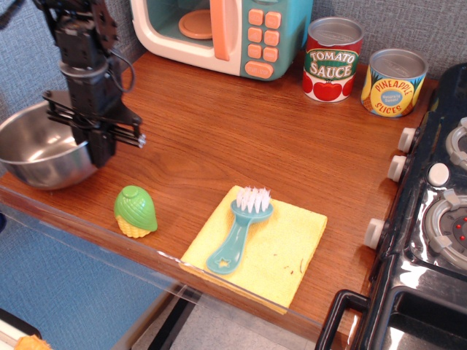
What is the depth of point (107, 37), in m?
0.372
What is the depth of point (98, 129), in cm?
41.6
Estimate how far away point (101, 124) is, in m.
0.419
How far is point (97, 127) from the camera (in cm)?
41.7
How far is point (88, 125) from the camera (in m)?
0.427
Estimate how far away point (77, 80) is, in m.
0.374
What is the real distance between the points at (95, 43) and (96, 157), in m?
0.118
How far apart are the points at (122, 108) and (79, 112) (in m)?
0.039
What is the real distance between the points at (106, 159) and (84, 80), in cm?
9.3
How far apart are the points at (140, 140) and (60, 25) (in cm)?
12.0
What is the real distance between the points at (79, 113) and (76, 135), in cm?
2.9
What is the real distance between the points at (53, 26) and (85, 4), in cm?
5.0
